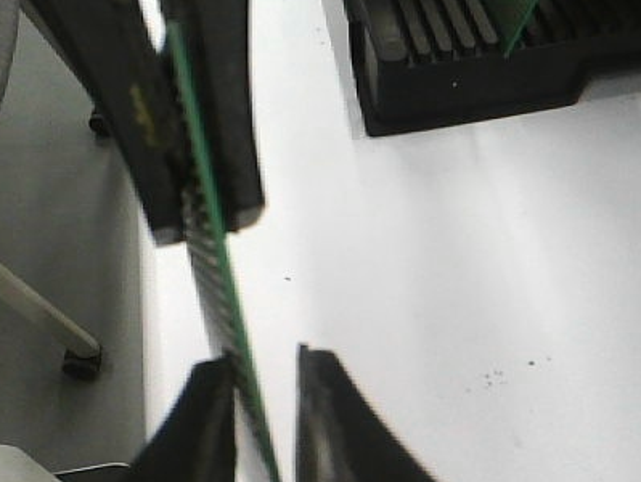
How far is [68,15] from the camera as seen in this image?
10.2cm

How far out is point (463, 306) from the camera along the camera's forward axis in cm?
31.1

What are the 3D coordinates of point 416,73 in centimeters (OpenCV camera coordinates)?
(4.1, -7.1, 33.6)

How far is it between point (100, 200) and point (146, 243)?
0.996 metres

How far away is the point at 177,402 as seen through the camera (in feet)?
0.317

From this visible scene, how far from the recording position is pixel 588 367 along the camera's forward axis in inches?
11.66

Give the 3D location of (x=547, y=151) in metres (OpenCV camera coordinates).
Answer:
(0.097, -0.039, 0.349)

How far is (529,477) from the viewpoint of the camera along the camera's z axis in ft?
0.908

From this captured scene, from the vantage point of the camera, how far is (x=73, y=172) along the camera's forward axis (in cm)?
131.8

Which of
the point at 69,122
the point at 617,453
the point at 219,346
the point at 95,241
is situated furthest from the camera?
the point at 69,122

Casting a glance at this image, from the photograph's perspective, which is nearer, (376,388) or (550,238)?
(376,388)

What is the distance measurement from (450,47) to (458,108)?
0.033 meters

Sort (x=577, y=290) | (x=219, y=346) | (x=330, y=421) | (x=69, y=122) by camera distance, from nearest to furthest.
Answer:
(x=330, y=421)
(x=219, y=346)
(x=577, y=290)
(x=69, y=122)

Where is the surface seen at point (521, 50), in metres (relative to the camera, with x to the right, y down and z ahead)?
(0.083, -0.079, 0.334)

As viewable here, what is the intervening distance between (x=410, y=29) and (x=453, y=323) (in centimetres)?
12.8

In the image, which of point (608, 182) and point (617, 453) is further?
point (608, 182)

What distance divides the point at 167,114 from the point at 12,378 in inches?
43.93

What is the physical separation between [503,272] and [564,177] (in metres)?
0.054

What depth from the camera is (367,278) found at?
319mm

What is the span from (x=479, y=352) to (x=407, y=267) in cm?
4.3

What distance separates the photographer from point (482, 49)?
1.107 ft

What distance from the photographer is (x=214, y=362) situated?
0.108 metres
